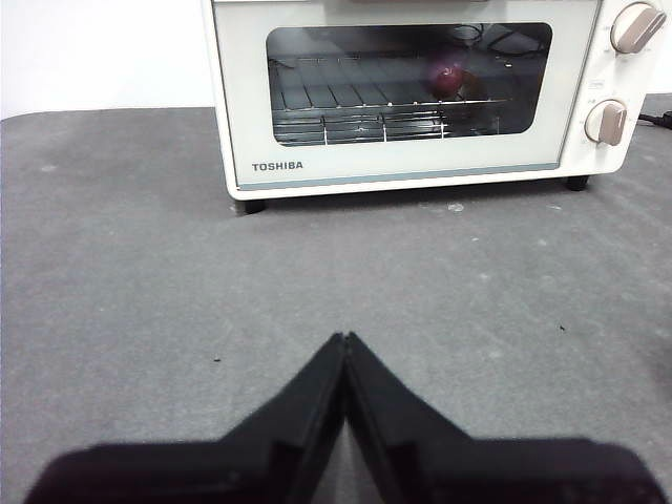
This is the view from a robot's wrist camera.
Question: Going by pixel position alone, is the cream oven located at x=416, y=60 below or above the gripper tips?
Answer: Above.

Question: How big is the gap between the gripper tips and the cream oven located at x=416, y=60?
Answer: Approx. 12.1 inches.

